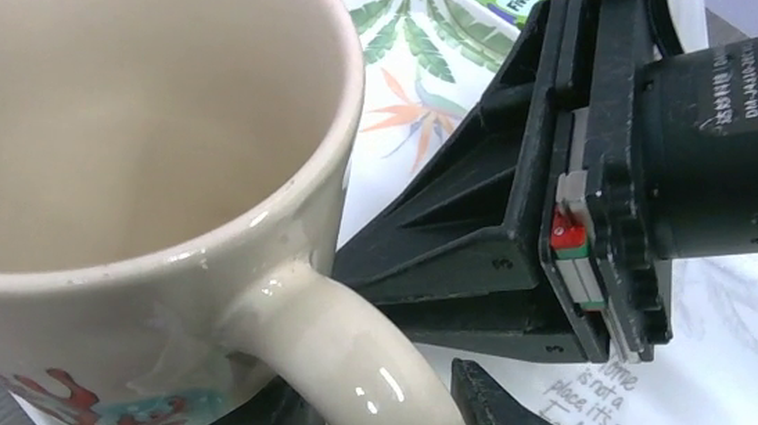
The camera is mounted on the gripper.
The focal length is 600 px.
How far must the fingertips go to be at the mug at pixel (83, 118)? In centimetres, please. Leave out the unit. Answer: 9.3
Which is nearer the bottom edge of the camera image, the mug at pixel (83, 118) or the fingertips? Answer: the fingertips
